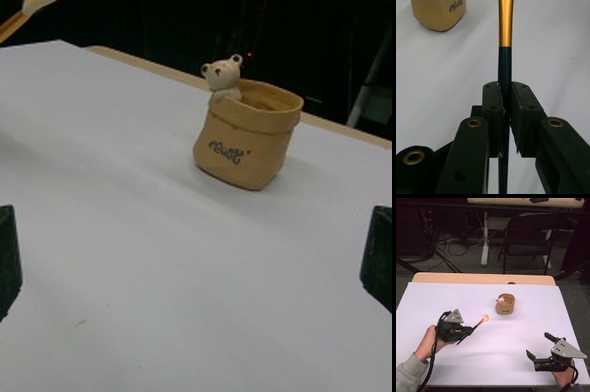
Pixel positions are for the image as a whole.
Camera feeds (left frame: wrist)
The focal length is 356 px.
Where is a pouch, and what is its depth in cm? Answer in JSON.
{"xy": [247, 137], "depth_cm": 29.2}
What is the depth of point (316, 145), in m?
0.402
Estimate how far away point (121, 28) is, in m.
1.515
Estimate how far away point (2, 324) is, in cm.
19.6
